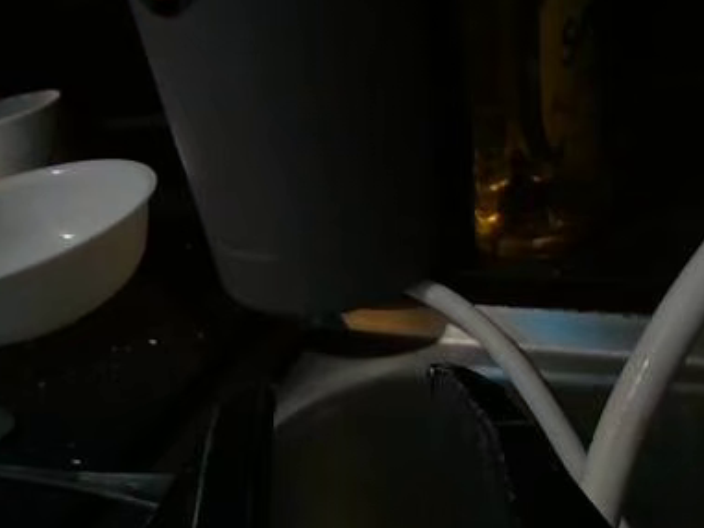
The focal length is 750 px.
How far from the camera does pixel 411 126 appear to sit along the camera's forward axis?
0.306m

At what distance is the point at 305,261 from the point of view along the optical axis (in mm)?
314

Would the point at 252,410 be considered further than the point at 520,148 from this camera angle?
No

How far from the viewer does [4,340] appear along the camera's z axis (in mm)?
332

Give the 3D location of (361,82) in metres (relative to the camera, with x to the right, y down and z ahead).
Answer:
(0.003, -0.068, 0.284)

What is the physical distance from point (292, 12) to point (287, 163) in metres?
0.057

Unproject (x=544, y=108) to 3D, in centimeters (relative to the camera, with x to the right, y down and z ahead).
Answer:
(7.7, -6.3, 30.9)

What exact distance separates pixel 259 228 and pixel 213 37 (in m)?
0.079

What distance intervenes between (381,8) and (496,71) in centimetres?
5.7

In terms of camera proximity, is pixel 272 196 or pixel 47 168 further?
pixel 47 168

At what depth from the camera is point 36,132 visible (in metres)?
0.449

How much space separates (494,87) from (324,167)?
0.078m

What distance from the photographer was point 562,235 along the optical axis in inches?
13.32

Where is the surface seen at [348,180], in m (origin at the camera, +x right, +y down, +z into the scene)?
(-0.002, -0.033, 0.299)

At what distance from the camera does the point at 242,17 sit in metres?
0.267

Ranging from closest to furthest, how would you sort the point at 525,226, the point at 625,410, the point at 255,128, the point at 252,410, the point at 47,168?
the point at 252,410, the point at 625,410, the point at 255,128, the point at 525,226, the point at 47,168

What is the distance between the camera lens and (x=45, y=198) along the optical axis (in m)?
0.420

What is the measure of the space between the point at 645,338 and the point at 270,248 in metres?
0.172

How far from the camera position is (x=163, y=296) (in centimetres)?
36.7

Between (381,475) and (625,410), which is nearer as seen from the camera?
(625,410)

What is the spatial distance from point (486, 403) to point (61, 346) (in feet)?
0.946

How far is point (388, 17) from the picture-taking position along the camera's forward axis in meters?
0.281

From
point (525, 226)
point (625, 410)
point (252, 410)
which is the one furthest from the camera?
point (525, 226)
